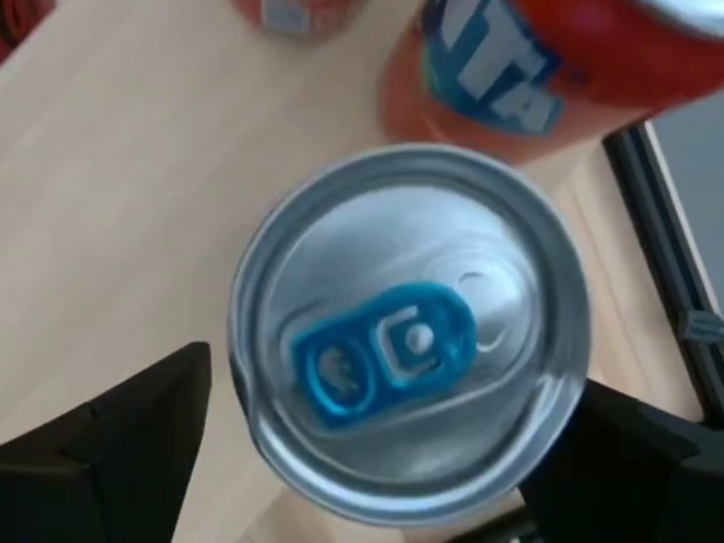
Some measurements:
Q1. Looking through the camera, which side of the red can at [521, 76] does the silver can at [359, 261] not sit on, right or left?
A1. Right

Q2. If you trim the photo inward from its left edge, which gets cut off first, the silver can at [359, 261] or the red can at [521, 76]?
A2. The silver can

